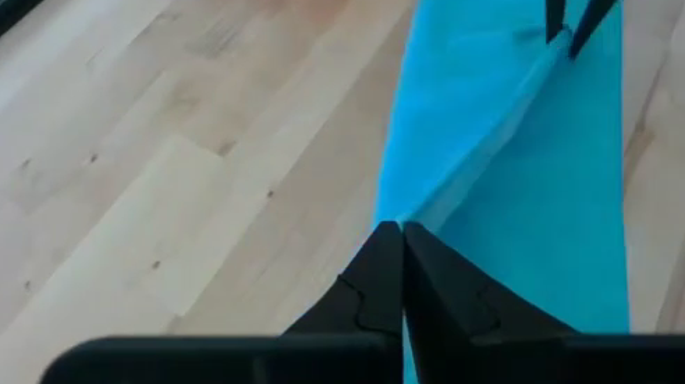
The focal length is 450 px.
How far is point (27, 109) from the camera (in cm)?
35.0
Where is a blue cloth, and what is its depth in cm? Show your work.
Position in the image: (503, 164)
Endpoints: (395, 106), (622, 150)
Size in the image = sqrt((622 - 395)^2 + (150 - 106)^2) = 231 px
True size: about 15.2 cm
Distance = focal length * true size / size in the image = 450 * 15.2 / 231 = 29.6 cm
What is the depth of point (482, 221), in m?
0.279
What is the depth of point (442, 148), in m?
0.297
